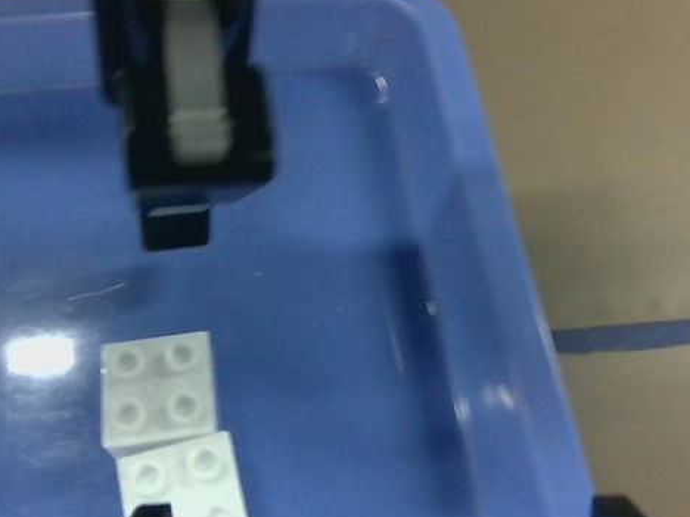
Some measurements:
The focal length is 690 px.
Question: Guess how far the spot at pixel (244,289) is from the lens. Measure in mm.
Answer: around 241 mm

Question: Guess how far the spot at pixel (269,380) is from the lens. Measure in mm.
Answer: around 226 mm

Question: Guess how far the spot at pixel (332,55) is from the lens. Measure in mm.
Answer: around 288 mm

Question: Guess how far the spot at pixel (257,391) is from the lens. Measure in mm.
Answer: around 224 mm

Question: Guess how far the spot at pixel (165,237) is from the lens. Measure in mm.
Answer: around 199 mm

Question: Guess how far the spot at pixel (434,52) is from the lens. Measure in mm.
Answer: around 258 mm

